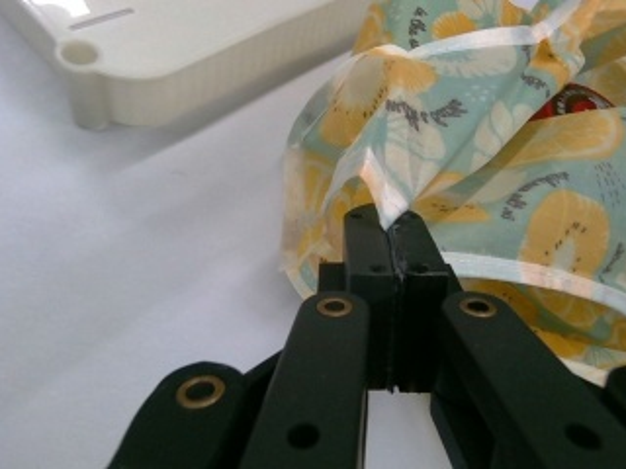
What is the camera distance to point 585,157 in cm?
14.9

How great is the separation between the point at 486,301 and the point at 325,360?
0.103ft

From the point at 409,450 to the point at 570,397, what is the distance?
0.144 m

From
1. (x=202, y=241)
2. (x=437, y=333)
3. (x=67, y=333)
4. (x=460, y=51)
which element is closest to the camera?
(x=437, y=333)

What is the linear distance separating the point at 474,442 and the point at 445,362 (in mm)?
13

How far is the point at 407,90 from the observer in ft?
0.380

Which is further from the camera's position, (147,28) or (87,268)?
(147,28)

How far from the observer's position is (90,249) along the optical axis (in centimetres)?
17.6

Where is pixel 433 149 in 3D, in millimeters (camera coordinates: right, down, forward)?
(34, -24, 116)

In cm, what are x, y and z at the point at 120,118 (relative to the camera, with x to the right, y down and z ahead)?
(-8.7, -5.3, 19.6)

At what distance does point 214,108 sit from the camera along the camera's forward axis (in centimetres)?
22.6

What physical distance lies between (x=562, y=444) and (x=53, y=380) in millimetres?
163

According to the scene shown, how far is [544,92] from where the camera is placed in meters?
0.144

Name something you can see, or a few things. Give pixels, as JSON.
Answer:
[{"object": "tin", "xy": [578, 98]}]

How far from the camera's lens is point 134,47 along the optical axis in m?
0.226

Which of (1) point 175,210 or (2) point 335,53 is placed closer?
(1) point 175,210

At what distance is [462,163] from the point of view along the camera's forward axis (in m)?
0.122

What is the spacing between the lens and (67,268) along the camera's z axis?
17.0 centimetres
